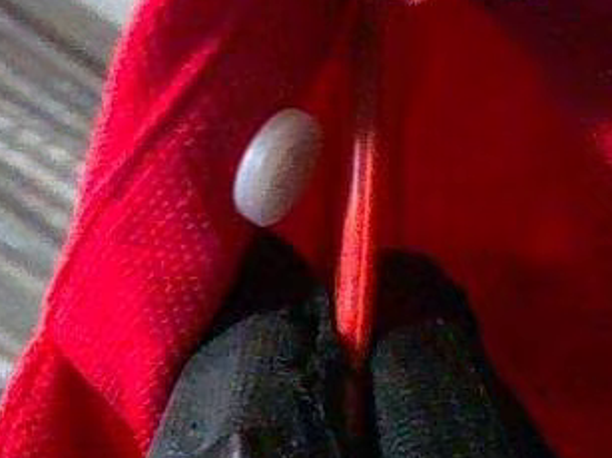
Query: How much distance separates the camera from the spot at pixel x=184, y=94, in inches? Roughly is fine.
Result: About 3 inches.
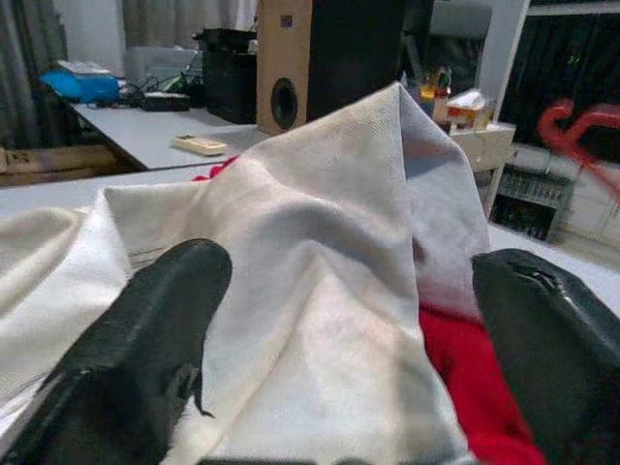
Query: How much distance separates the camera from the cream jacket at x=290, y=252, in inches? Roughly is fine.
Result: About 5 inches.
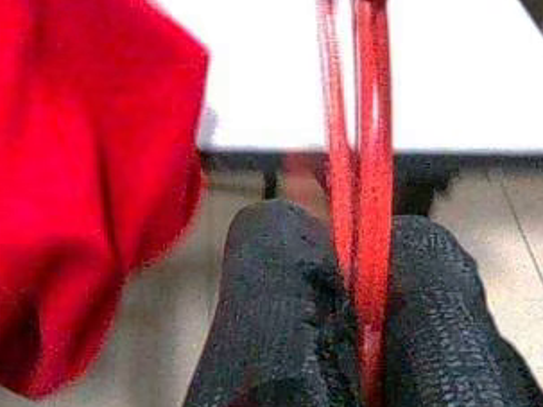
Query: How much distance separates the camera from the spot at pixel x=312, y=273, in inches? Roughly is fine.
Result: About 3 inches.
